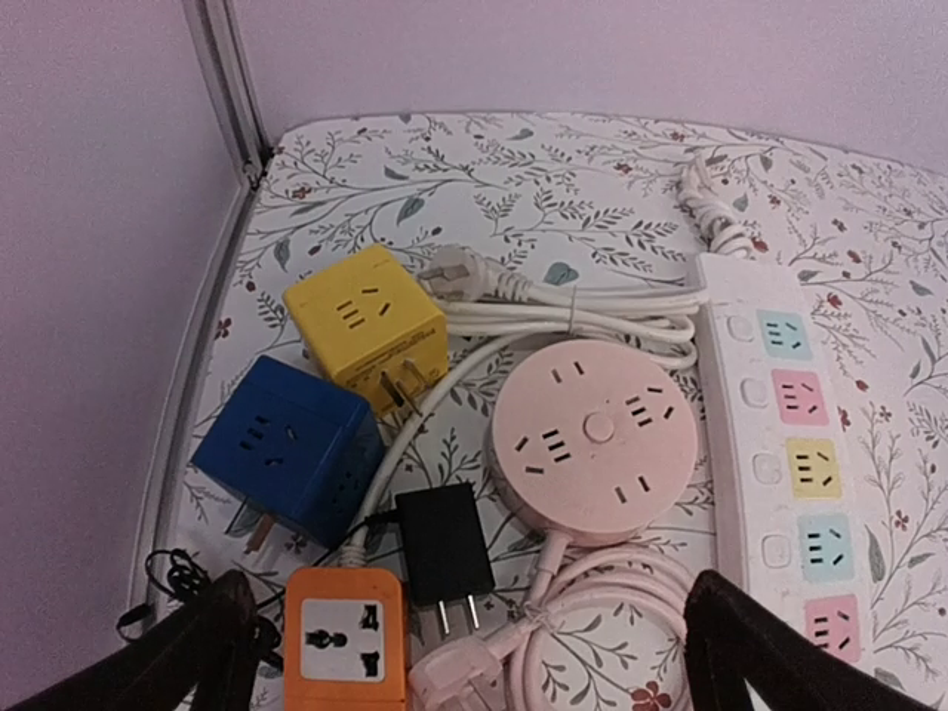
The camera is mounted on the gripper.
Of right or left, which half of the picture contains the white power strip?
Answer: Right.
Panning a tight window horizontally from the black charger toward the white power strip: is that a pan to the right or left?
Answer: Right.
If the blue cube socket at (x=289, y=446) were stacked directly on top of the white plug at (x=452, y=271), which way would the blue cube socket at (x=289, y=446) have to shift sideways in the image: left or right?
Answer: Right.
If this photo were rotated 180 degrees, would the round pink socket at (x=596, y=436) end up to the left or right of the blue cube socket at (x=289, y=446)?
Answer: Left.
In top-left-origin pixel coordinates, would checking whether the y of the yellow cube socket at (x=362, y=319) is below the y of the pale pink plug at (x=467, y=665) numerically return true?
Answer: Yes.
